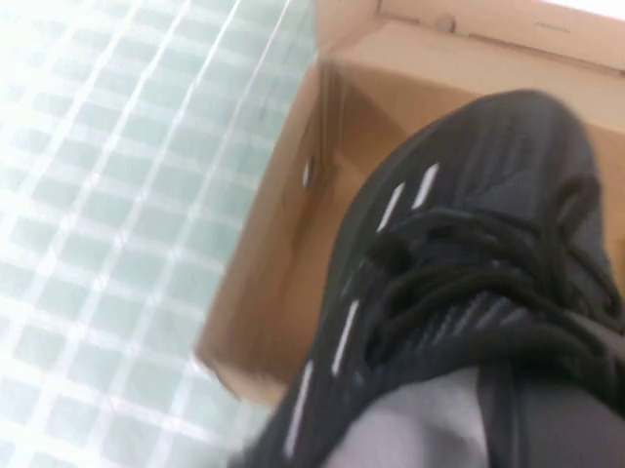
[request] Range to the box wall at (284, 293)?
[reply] 467 mm.
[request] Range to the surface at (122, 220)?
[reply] 531 mm.
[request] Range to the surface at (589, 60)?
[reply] 546 mm.
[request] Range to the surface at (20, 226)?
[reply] 536 mm.
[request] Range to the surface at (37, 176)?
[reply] 558 mm.
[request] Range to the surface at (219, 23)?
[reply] 628 mm.
